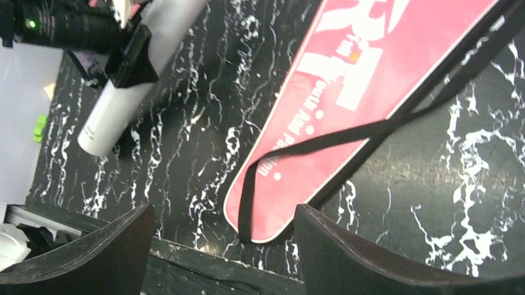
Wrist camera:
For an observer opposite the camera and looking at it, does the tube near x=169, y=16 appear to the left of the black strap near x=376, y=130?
No.

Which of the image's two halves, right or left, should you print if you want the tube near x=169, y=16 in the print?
Left.

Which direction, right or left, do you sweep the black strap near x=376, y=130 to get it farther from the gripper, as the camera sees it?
Right.

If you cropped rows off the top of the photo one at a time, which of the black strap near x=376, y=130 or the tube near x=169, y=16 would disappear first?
The tube.

